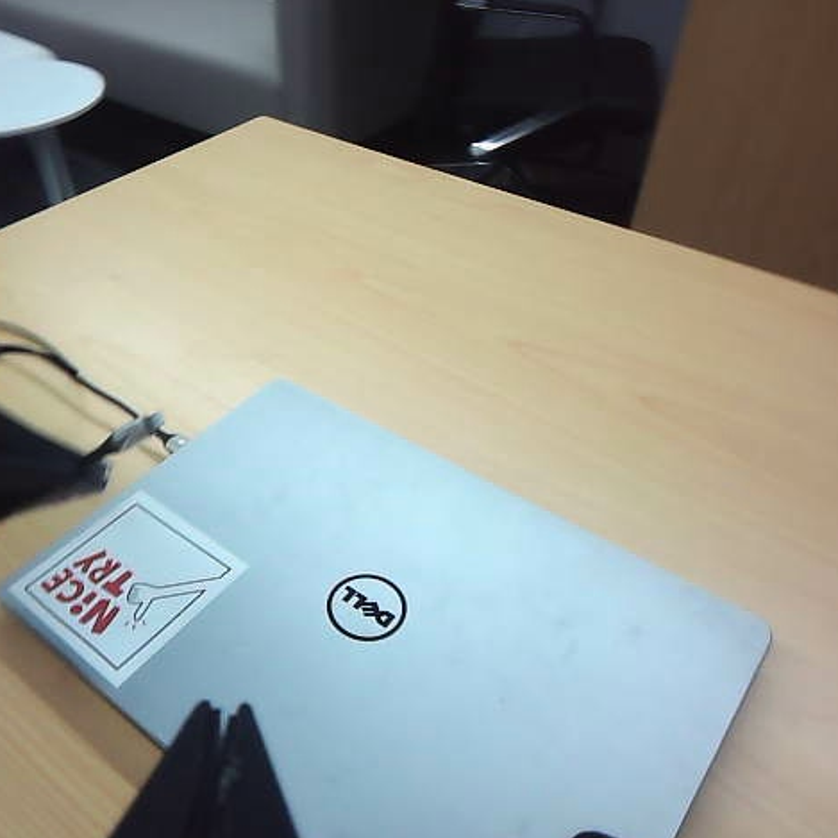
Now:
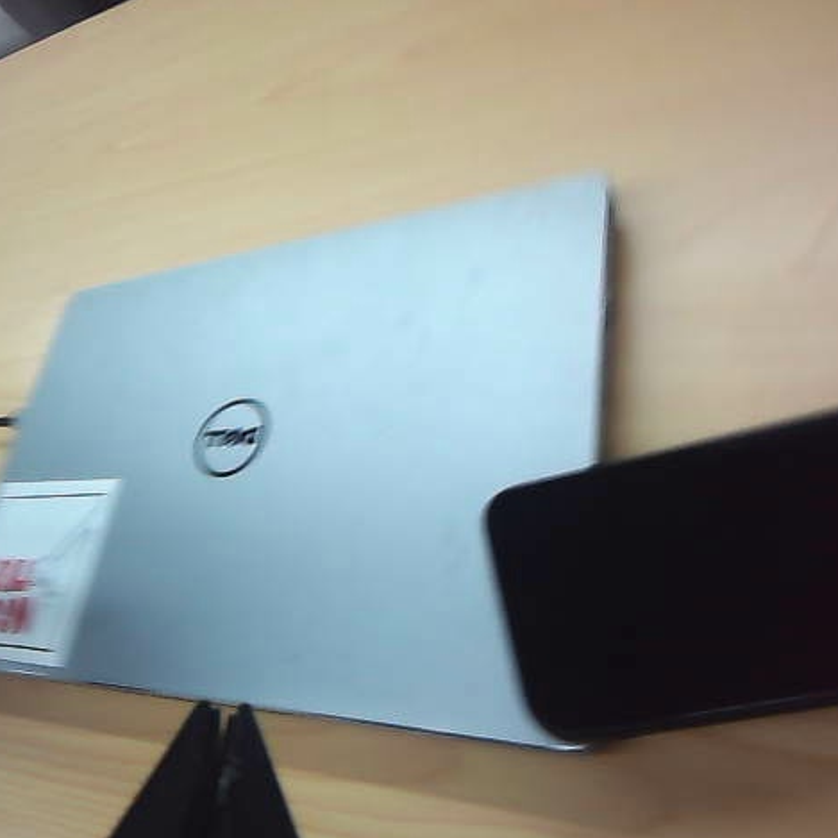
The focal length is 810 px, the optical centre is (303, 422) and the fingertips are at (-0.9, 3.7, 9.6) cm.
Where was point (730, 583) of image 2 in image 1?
out of view
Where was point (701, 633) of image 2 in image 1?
out of view
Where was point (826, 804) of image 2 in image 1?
out of view
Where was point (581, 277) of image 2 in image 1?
[719, 698]
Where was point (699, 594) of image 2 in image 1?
out of view
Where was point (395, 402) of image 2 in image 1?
[520, 684]
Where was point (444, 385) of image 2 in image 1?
[568, 701]
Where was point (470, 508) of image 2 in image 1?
[547, 819]
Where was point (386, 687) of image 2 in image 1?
out of view
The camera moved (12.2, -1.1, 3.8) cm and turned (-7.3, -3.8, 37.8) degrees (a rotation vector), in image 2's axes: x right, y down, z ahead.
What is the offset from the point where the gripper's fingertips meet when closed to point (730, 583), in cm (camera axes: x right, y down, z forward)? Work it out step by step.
Match in image 1: out of view, so can't triangulate
Estimated depth ≈ 22.9 cm
Right of the camera = (x − centre x) × depth ÷ focal length = (730 − 303) × 22.9 ÷ 810 = 12.1 cm
Down from the camera = (y − centre y) × depth ÷ focal length = (583 − 422) × 22.9 ÷ 810 = 4.6 cm
Offset = (right, down, depth) − fingertips = (12.1, 4.6, 22.9) − (-0.9, 3.7, 9.6) = (13.0, 0.9, 13.3) cm
Between the fingers? no
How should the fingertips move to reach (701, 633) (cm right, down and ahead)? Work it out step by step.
Match in image 1: out of view, so can't triangulate
Estimated depth ≈ 22.5 cm
Right of the camera = (x − centre x) × depth ÷ focal length = (701 − 303) × 22.5 ÷ 810 = 11.1 cm
Down from the camera = (y − centre y) × depth ÷ focal length = (633 − 422) × 22.5 ÷ 810 = 5.9 cm
Offset = (right, down, depth) − fingertips = (11.1, 5.9, 22.5) − (-0.9, 3.7, 9.6) = (12.0, 2.2, 12.9) cm
Between the fingers? no
